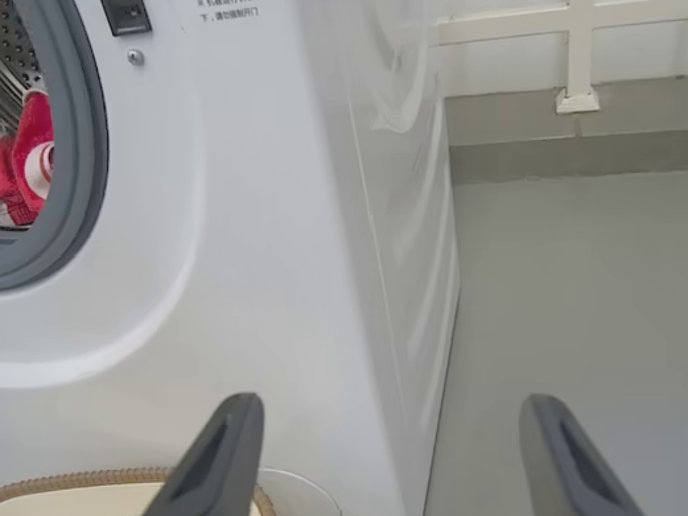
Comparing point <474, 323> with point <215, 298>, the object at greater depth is point <474, 323>.
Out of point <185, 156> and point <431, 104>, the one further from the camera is point <431, 104>.
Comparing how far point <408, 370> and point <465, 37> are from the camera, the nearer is point <408, 370>.
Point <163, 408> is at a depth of 469mm.
